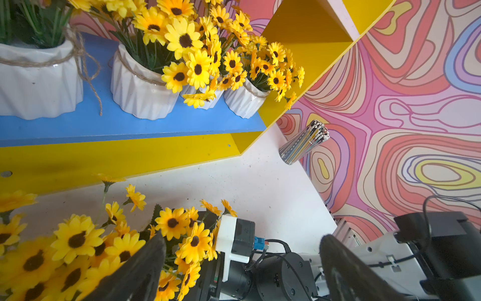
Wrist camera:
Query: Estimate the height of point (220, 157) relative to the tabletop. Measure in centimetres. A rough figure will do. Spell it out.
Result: zero centimetres
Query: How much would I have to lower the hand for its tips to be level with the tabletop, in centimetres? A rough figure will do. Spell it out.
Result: twenty-seven centimetres
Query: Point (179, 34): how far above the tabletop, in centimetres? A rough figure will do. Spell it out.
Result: twenty-seven centimetres
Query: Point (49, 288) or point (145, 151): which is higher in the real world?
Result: point (49, 288)
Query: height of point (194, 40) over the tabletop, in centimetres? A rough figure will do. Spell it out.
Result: twenty-seven centimetres
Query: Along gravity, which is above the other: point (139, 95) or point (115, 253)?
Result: point (139, 95)
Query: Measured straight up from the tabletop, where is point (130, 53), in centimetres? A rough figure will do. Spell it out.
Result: twenty-one centimetres
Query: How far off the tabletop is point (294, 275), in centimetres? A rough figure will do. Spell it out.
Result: seventeen centimetres
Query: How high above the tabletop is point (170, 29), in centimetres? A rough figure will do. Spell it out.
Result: twenty-seven centimetres
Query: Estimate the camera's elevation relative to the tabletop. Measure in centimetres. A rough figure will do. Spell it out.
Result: thirty-six centimetres
